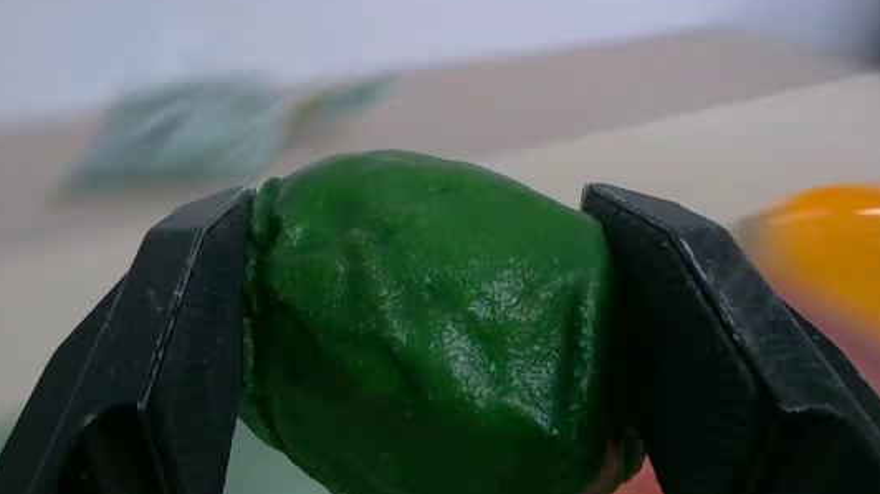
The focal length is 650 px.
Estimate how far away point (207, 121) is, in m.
0.438
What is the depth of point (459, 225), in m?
0.082
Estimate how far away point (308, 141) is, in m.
0.447
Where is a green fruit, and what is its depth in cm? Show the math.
Position in the image: (430, 298)
Opposite edges: (245, 343), (606, 353)
Size in pixels = sqrt((606 - 245)^2 + (353 - 343)^2) = 361 px
Physical size: about 4.6 cm
Distance = focal length * physical size / size in pixels = 650 * 4.6 / 361 = 8.3 cm
